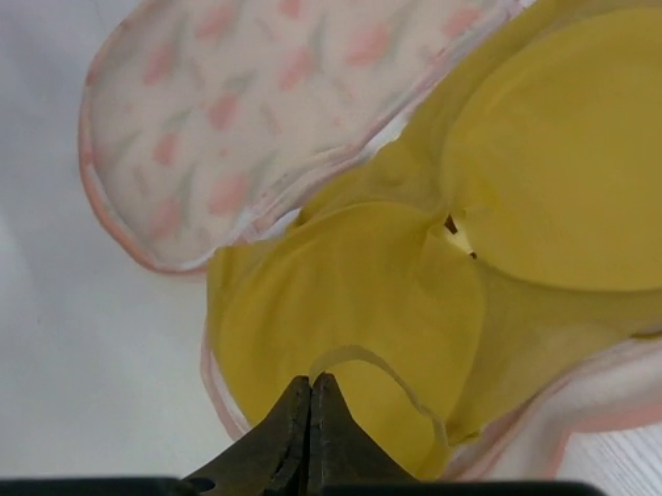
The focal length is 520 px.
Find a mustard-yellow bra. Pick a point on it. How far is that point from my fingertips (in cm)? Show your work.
Where the fingertips would meet: pixel (315, 386), depth: about 14.9 cm
Mustard-yellow bra: pixel (557, 209), depth: about 20.3 cm
Ahead = object depth - fingertip depth = 20.3 - 14.9 = 5.4 cm
Right of the fingertips: about 9.3 cm
Down from the fingertips: about -6.2 cm
Straight-line distance = sqrt(ahead^2 + right^2 + down^2) = sqrt(5.4^2 + 9.3^2 + (-6.2)^2) = 12.4 cm
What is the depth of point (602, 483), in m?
0.235
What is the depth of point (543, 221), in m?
0.203
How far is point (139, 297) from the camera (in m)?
0.321
